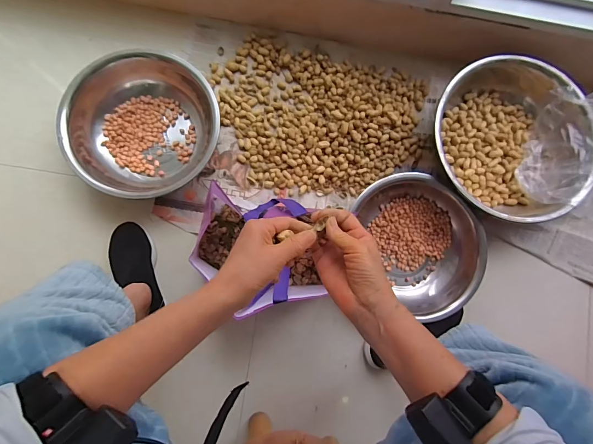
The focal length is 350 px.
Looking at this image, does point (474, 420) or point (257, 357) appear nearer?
point (474, 420)

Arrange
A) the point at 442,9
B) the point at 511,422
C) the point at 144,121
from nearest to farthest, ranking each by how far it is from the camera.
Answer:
the point at 511,422, the point at 442,9, the point at 144,121

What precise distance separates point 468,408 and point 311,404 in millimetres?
552

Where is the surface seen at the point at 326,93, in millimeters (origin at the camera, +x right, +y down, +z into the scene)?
(73, -313, 847)

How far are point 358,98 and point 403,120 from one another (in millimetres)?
126

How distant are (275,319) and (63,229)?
19.87 inches

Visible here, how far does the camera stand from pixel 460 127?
854mm

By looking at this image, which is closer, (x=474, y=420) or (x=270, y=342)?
(x=474, y=420)

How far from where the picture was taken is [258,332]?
31.13 inches

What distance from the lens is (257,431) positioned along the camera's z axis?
0.736 metres

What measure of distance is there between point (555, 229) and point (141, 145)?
102.0 cm

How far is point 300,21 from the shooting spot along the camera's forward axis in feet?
2.806

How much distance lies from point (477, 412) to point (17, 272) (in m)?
0.868

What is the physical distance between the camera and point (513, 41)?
2.767 feet

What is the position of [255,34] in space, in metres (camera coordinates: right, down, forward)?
(-0.100, -0.470, 0.873)

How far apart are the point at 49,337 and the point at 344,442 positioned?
2.168 feet

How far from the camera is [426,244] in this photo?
32.61 inches

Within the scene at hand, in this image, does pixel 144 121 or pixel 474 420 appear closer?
pixel 474 420

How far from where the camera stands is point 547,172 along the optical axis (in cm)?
82.5

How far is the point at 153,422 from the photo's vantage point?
414 mm

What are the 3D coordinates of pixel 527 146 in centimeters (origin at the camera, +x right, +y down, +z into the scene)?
(57.0, -18.7, 84.6)

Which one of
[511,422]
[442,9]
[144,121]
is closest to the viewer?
[511,422]

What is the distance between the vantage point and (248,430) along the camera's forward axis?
0.752 meters
